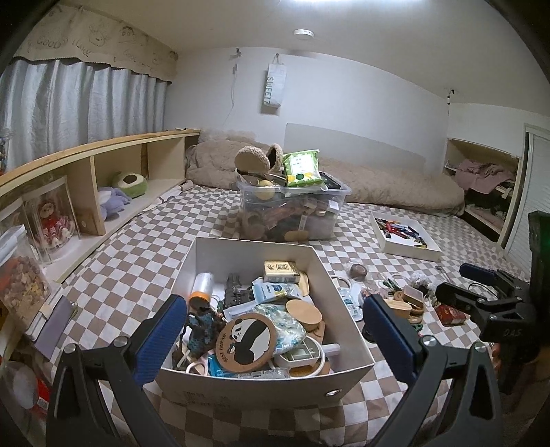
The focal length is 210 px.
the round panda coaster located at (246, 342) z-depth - 26.1 centimeters
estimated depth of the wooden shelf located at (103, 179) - 68.4 centimeters
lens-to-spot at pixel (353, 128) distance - 126.2 centimeters
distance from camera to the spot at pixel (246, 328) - 28.1 centimeters
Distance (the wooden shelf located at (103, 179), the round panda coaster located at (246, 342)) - 91.5 centimeters
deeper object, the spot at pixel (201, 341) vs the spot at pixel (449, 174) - the spot at pixel (449, 174)
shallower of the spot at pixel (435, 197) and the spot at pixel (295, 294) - the spot at pixel (295, 294)
